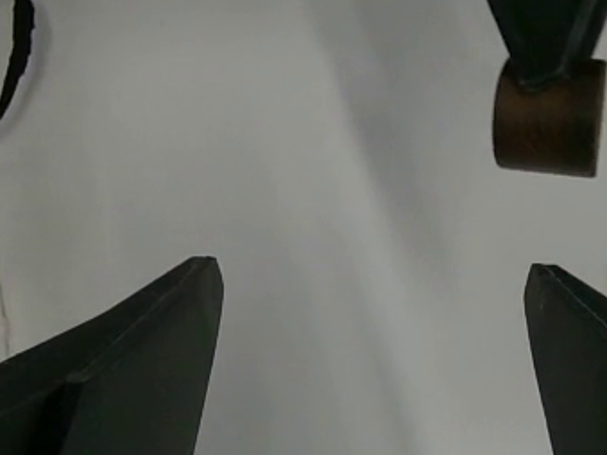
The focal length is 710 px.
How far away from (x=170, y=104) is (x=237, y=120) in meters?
0.051

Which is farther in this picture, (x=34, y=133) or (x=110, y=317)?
(x=34, y=133)

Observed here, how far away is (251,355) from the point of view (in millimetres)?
436

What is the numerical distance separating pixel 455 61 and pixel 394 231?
0.464 ft

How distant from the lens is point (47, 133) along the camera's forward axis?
1.689ft

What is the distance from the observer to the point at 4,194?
1.640 ft

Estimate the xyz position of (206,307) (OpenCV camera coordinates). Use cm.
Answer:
(-2.0, 1.7, 15.3)

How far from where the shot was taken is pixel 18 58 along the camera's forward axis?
52.8 centimetres

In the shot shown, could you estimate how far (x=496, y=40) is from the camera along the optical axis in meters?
0.504

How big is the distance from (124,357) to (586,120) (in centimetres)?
13.9

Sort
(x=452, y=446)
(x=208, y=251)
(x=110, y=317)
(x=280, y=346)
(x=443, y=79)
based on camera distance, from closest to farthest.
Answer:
1. (x=110, y=317)
2. (x=452, y=446)
3. (x=280, y=346)
4. (x=208, y=251)
5. (x=443, y=79)

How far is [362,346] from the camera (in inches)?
16.94

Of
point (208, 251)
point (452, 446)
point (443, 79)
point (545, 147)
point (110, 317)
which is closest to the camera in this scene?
point (110, 317)

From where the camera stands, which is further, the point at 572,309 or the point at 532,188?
the point at 532,188

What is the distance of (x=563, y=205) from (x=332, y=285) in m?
0.160

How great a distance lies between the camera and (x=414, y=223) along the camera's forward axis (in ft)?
1.499

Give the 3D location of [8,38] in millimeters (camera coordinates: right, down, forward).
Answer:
(-222, -143, 548)

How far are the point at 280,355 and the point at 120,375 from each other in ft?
1.099

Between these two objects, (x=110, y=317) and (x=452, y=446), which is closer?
(x=110, y=317)

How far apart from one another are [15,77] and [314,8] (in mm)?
223

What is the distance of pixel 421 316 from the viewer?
0.433 meters

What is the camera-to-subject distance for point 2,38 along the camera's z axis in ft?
1.800

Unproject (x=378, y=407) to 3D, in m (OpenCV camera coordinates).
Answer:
(0.045, 0.105, 0.415)
